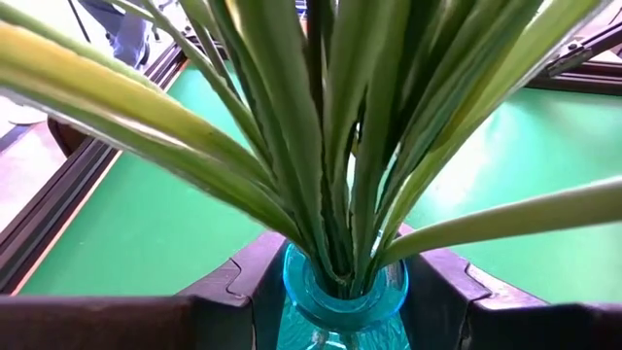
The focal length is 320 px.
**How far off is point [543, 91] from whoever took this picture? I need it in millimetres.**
395

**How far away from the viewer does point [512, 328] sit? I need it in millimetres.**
48

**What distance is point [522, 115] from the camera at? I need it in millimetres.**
359

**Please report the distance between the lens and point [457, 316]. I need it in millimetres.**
62

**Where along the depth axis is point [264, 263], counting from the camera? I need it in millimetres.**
71

